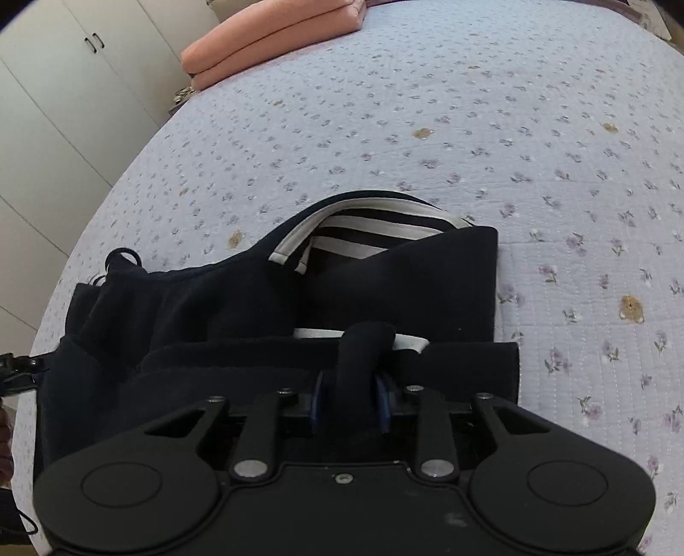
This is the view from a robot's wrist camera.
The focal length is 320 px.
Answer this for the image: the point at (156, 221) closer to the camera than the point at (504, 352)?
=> No.
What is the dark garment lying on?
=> A bed with a floral quilt
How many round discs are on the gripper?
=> Two
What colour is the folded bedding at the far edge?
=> Peach pink
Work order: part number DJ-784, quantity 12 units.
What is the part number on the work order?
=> The part number is DJ-784.
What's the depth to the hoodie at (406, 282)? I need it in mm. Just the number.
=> 166
